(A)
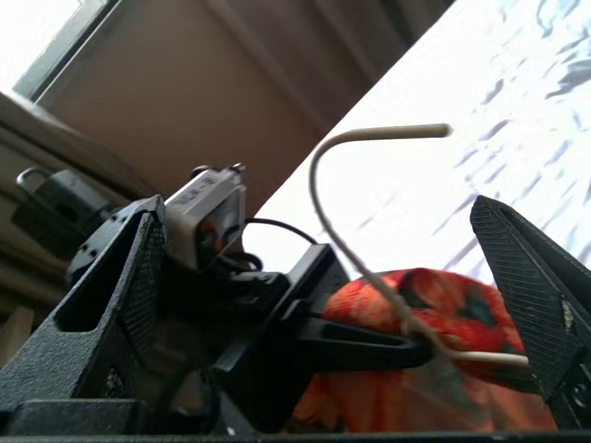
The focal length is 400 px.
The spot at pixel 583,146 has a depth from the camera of 56 centimetres.
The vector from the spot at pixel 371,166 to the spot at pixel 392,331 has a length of 68 centimetres.
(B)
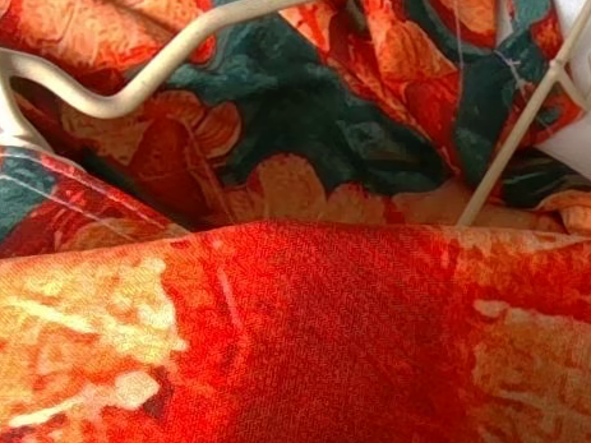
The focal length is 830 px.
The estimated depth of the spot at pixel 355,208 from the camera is 27 centimetres.
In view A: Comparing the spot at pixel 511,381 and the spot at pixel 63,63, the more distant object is the spot at pixel 63,63.
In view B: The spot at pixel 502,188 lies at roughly 27 centimetres from the camera.
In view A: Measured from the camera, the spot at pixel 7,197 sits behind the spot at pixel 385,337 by 114 centimetres.
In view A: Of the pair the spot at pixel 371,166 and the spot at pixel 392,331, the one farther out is the spot at pixel 371,166.
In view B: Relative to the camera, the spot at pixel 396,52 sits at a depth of 28 centimetres.
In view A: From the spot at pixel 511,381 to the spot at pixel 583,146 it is 53 centimetres.
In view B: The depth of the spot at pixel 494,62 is 28 centimetres.
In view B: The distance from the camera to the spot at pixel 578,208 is 26 centimetres.
